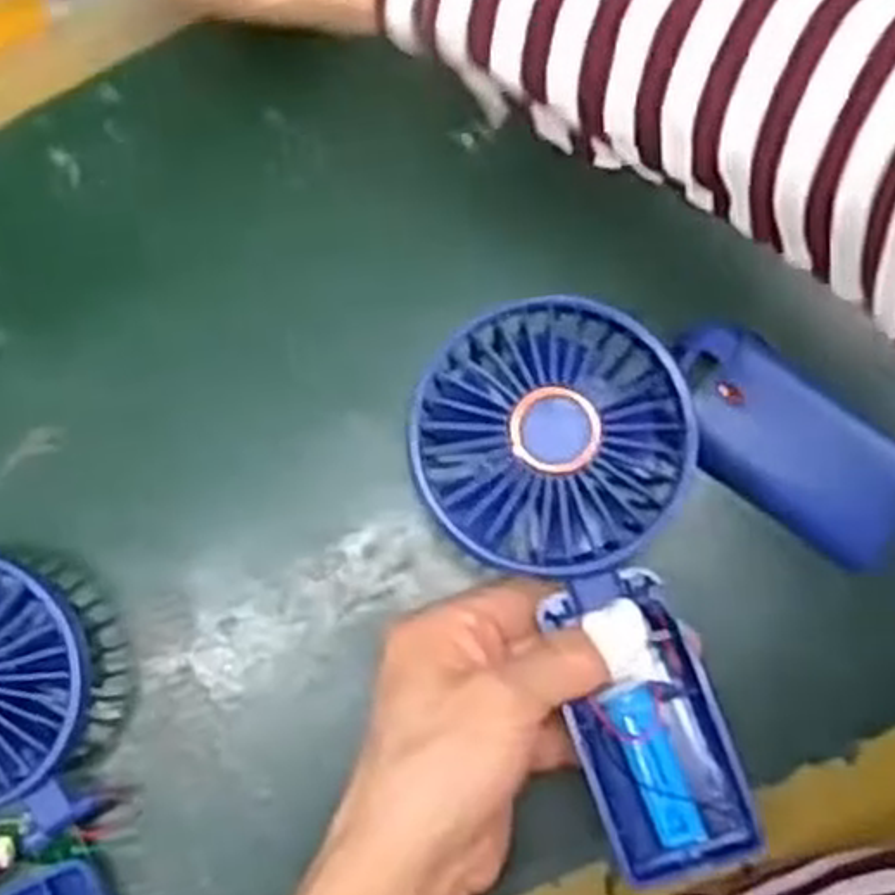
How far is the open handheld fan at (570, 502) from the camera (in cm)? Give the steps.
Edge pixels: (540, 296), (637, 889)
Actual size ≈ 18.8 cm
Apparent size = √((637 − 540)² + (889 − 296)²) = 601 px
Focal length ≈ 1220 px
Distance from the camera = focal length × actual size ÷ apparent size = 1220 × 18.8 ÷ 601 = 38.2 cm
